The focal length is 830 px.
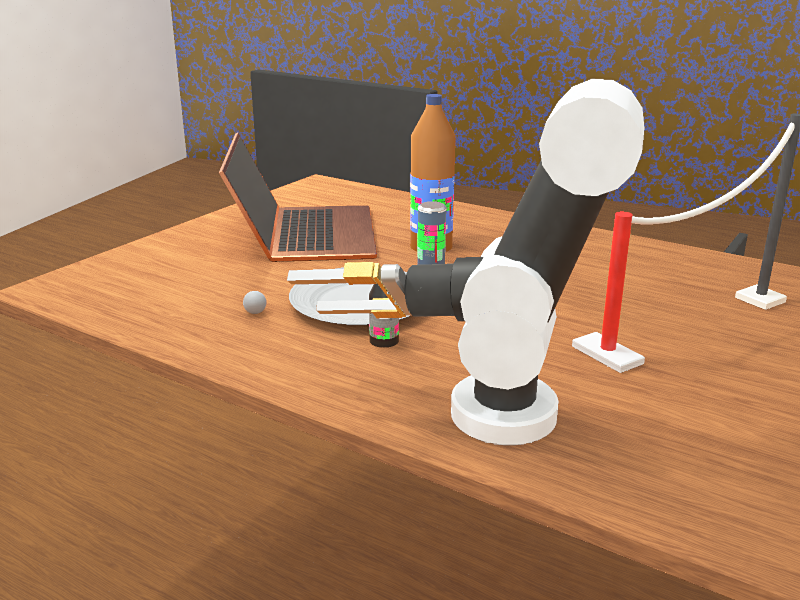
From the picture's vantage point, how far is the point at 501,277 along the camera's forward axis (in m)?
0.985

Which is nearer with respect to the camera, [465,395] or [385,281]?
[385,281]

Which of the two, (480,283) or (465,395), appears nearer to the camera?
(480,283)

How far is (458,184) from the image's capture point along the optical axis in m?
4.878

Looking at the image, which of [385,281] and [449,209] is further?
[449,209]

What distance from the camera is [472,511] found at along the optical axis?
7.101ft

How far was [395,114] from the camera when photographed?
9.986 feet

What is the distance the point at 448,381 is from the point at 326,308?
8.31 inches

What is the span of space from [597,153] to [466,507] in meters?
1.465

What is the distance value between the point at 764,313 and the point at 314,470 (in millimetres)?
1328

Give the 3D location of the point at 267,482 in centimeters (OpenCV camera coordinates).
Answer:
(-36.4, 50.1, 227.6)

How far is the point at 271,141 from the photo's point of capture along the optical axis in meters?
3.422

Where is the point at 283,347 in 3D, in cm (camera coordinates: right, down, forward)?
(-18.5, 7.5, 131.5)

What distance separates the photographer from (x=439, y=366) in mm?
1259

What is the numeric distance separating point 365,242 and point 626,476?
2.808 ft

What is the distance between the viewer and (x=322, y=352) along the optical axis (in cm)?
130.0

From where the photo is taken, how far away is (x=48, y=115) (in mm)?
4250

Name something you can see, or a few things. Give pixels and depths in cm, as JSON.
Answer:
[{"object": "can", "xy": [431, 233], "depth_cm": 154.5}, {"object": "bottle", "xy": [432, 166], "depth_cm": 161.6}]
